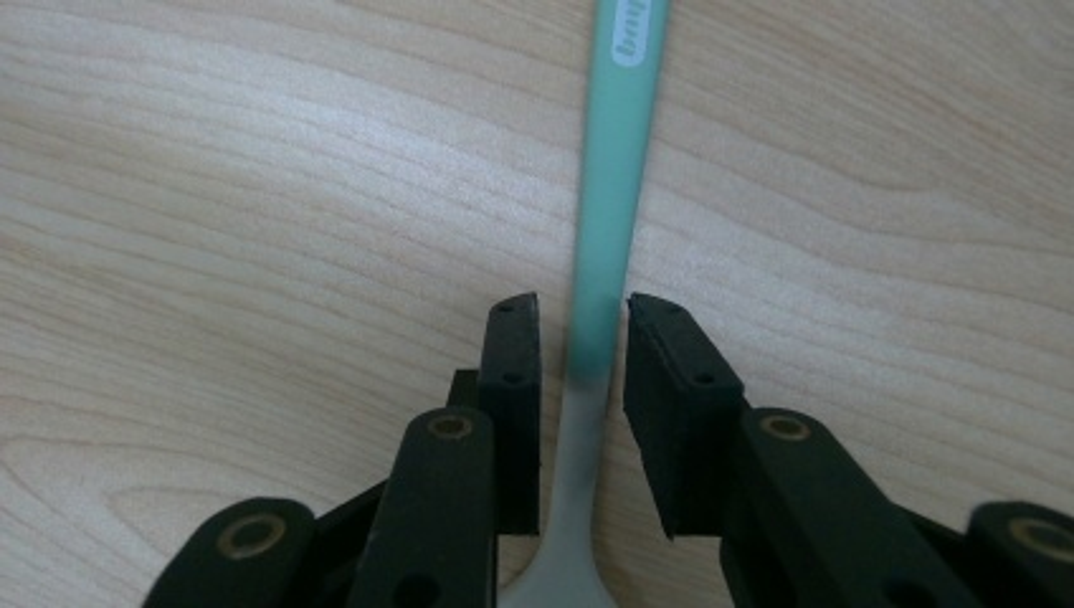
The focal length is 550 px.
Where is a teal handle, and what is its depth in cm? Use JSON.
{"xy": [601, 272], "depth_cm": 10.9}
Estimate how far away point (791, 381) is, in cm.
12.2
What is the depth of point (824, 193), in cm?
12.1
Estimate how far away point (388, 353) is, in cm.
12.1
